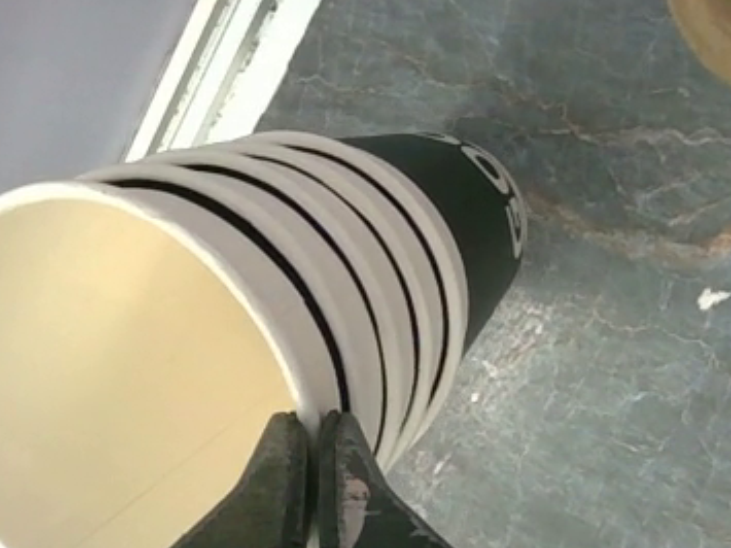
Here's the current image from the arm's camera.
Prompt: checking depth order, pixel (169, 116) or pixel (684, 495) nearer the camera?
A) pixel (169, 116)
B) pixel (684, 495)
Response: B

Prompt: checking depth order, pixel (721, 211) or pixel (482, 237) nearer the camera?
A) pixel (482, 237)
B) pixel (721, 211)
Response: A

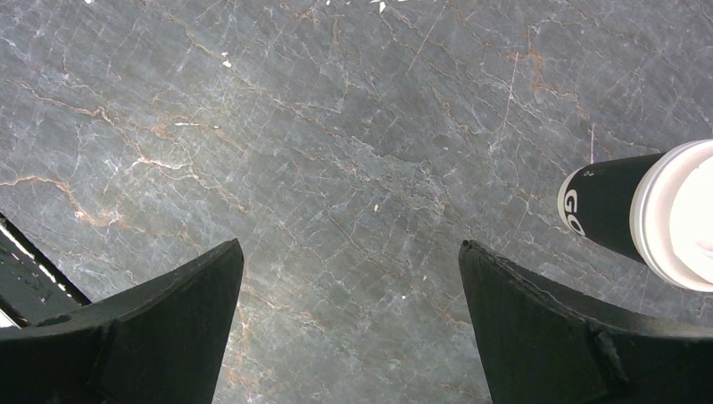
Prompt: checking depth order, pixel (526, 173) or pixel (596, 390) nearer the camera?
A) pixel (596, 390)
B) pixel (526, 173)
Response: A

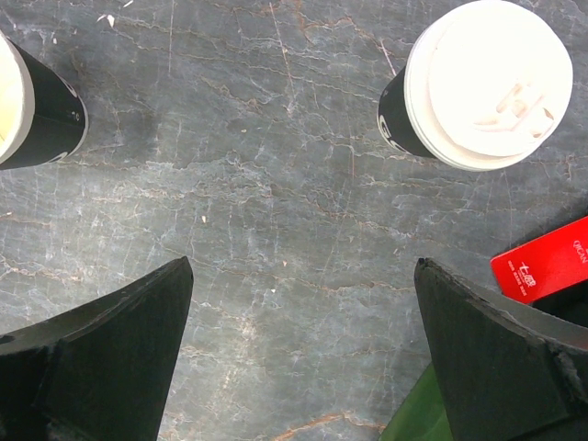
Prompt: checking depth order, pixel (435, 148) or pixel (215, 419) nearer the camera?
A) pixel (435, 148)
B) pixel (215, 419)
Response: A

